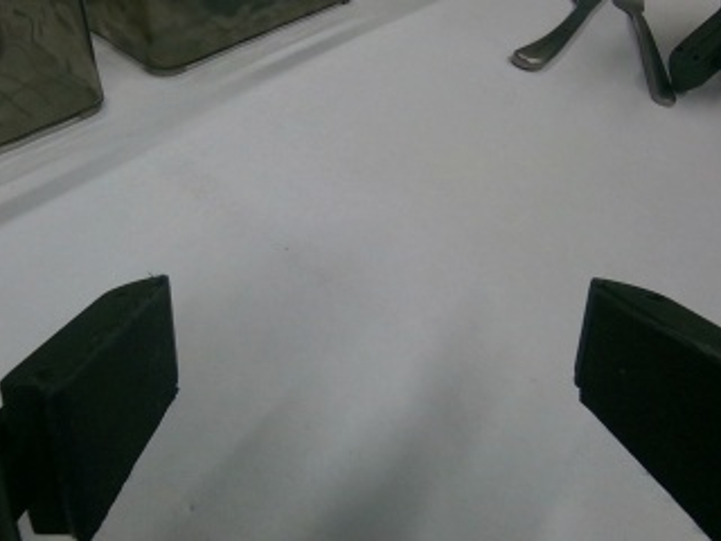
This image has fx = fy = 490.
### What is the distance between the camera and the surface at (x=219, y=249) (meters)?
The depth is 0.160m.

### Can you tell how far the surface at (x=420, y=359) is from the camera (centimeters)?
Estimated at 15.0cm.

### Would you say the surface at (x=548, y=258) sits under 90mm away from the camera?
No

